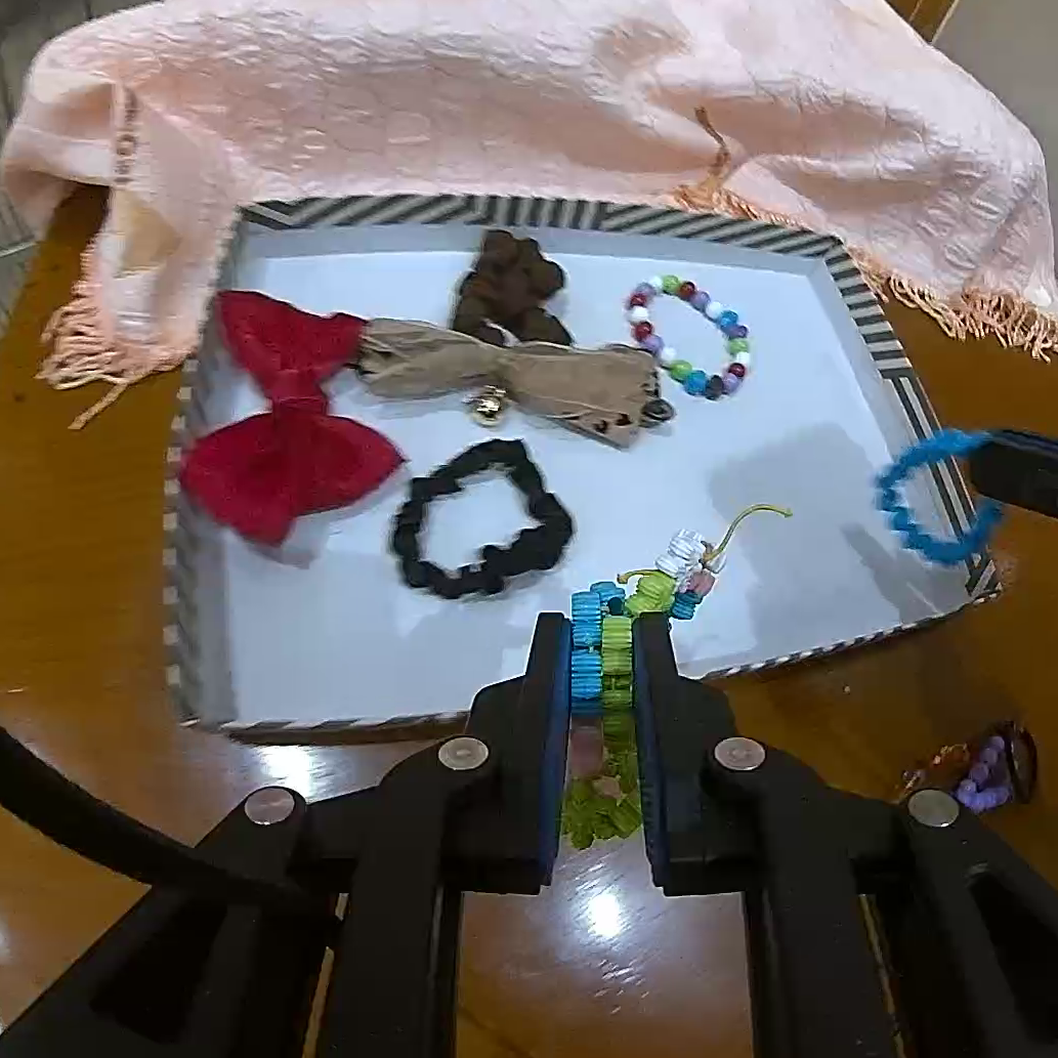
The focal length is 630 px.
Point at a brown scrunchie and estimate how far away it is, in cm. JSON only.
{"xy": [508, 291], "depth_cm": 27.1}
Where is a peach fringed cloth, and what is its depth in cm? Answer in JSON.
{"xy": [523, 50], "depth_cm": 26.4}
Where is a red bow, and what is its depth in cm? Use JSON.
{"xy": [288, 439], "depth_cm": 20.7}
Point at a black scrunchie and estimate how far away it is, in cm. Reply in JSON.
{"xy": [482, 532], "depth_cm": 23.6}
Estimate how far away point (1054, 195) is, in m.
0.488
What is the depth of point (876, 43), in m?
0.353
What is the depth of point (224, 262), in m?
0.222
